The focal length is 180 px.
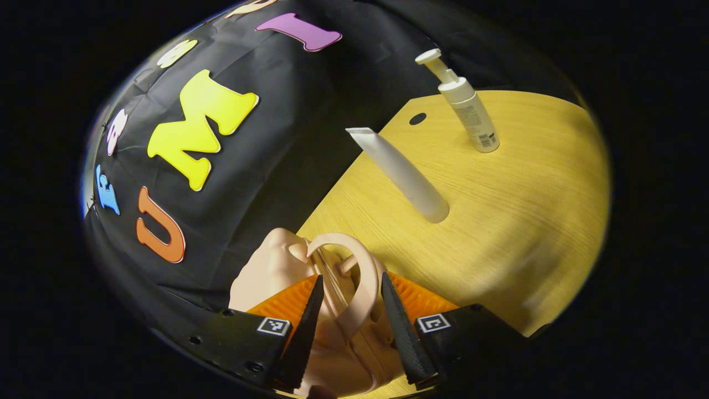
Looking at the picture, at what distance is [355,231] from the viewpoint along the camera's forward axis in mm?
328

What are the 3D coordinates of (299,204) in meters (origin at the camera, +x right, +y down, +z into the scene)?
(-0.163, 0.009, 0.509)

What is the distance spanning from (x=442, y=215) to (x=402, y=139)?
0.267 meters

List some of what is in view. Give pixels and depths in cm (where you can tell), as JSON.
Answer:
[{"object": "suitcase handle", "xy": [363, 277]}, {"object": "pale pink suitcase", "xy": [276, 266]}, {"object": "white pump bottle", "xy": [465, 102], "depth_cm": 15.2}, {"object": "white tube", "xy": [401, 174], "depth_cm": 16.0}, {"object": "wooden table", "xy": [527, 221]}]

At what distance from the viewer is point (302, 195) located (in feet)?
1.648

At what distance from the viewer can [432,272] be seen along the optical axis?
17.7 cm

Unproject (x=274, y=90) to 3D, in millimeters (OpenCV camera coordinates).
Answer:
(-212, -337, 345)

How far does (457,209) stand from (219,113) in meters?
0.588

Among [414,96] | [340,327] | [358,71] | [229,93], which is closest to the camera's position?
[340,327]

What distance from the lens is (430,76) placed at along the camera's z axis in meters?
0.451

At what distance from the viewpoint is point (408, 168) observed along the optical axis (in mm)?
158

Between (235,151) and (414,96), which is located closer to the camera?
(235,151)

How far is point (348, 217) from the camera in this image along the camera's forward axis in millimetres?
372

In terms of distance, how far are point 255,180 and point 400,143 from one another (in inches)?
15.66

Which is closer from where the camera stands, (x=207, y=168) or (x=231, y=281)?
(x=207, y=168)

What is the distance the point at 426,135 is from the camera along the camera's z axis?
33.1 centimetres

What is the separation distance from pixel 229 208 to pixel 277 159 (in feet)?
0.737

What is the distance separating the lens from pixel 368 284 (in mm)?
127
